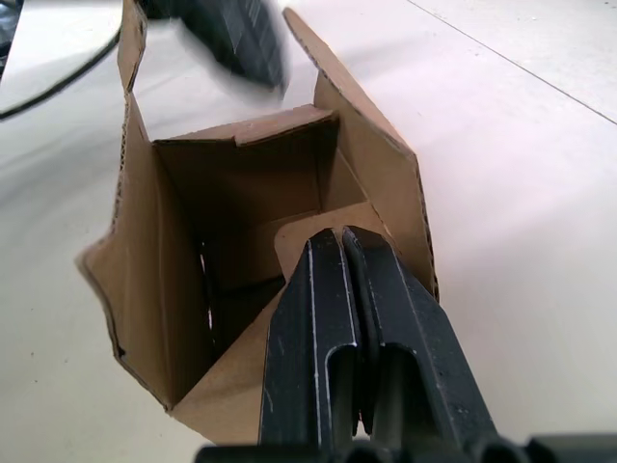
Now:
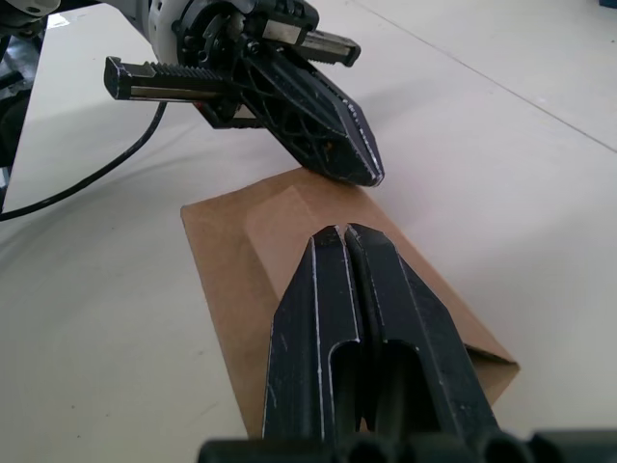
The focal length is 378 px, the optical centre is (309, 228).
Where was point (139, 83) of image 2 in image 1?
moved
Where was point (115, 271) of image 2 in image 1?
[78, 221]
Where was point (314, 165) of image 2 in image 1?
moved
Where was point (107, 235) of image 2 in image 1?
[73, 187]
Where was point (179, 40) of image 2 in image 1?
out of view
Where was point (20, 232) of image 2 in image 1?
out of view
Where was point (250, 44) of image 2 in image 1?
out of view
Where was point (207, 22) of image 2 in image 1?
out of view
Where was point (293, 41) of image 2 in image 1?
out of view
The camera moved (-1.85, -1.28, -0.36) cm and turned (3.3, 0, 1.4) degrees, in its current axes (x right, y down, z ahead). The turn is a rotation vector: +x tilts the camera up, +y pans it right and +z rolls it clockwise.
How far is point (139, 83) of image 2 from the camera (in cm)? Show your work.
In image 1: it moved, so can't triangulate
Depth ≈ 13.5 cm
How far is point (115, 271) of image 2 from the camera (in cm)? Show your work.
In image 1: (78, 221)
Lens distortion: small
Without the rotation = (78, 221) rotated by (-3.3, 0, -1.4) degrees = (78, 248)
Parallax in x = 78 − 115 = -37 px
Pixels from centre = 78 − 309 = -231 px
Depth = (focal length × move right − pixels from centre × move ahead) / parallax = (378 × (-1.85) − (-231) × (-0.36)) / (-37) = (-699.3 − 83.16) / (-37) = -782.46 / (-37) = 21.1 cm
